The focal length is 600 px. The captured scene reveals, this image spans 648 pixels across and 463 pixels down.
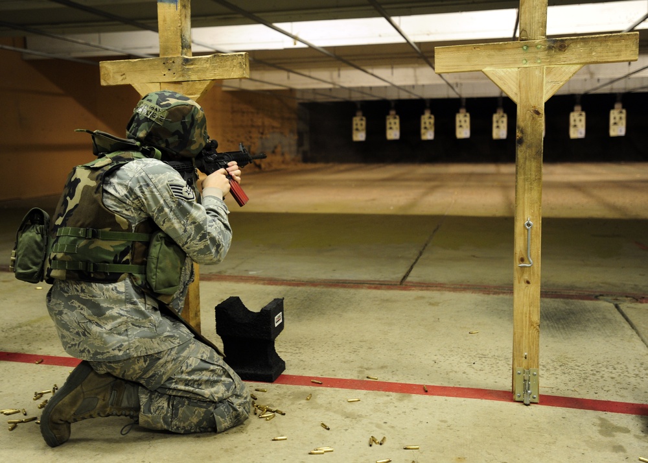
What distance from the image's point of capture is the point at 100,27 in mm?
6570

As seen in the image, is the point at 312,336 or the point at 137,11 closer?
the point at 312,336

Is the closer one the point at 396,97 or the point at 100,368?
the point at 100,368

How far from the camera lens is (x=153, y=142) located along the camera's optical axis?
2.08m

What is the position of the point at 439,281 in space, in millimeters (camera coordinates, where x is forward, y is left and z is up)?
(4148, -796, -346)

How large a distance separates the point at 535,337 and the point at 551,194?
24.9 ft

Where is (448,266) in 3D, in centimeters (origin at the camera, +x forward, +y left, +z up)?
(461, -95, -27)

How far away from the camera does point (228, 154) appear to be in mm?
2314

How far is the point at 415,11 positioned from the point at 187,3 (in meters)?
3.58

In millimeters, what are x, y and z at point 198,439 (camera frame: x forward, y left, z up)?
(2027, 422, -701)

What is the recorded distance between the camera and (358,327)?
3221 mm

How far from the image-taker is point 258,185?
1153 centimetres

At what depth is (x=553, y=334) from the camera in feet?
10.0

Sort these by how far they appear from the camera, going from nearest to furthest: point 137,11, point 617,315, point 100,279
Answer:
point 100,279 < point 617,315 < point 137,11

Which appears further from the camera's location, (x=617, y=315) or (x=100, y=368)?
(x=617, y=315)

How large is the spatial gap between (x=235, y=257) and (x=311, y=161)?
1402 centimetres

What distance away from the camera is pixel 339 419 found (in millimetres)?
2176

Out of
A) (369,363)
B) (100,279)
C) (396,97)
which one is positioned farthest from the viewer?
(396,97)

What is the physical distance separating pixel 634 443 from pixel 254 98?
1388 cm

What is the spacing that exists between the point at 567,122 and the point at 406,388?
17.9m

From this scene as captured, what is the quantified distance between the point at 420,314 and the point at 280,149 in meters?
13.7

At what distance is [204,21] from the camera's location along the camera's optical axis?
6223 millimetres

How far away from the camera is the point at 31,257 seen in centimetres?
194
